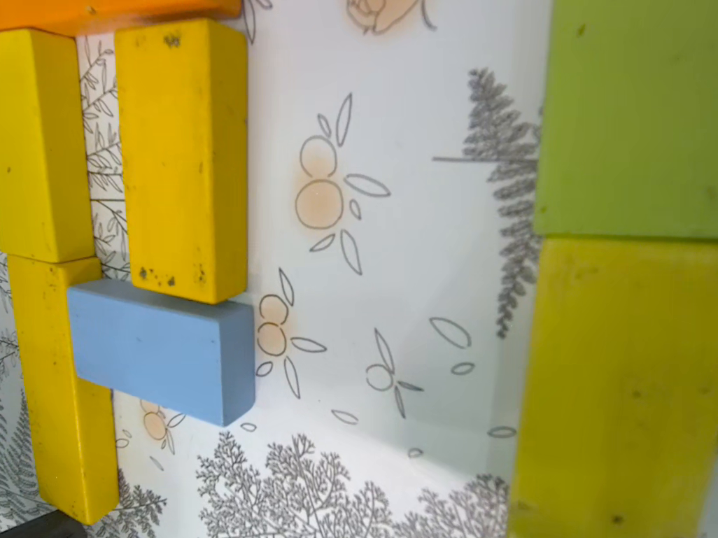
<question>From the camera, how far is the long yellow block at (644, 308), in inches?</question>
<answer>approximately 2.9in</answer>
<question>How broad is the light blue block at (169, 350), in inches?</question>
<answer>approximately 1.2in</answer>
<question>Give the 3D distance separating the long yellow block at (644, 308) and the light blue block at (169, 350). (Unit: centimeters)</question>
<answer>approximately 10.6cm</answer>
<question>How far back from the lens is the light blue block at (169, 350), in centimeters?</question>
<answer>approximately 12.9cm</answer>
